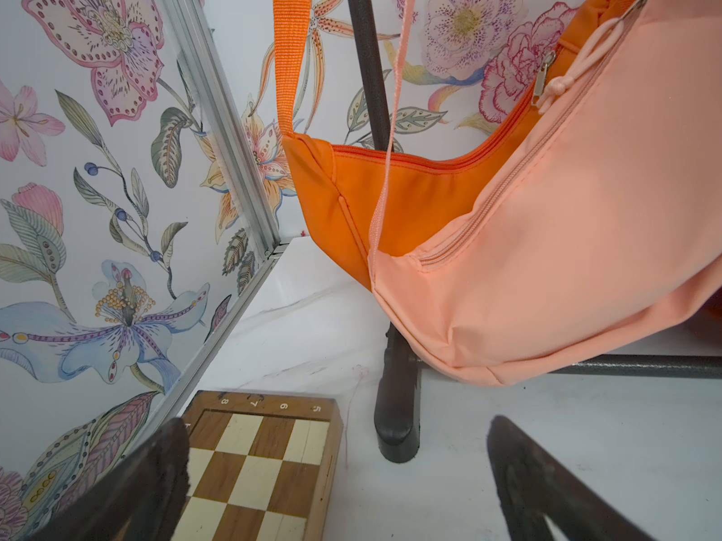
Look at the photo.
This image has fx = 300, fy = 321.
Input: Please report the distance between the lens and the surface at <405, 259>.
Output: 22.3 cm.
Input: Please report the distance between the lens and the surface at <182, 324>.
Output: 38.1 cm.
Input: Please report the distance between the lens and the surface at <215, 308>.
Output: 43.2 cm.
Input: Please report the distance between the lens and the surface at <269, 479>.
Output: 17.8 cm.
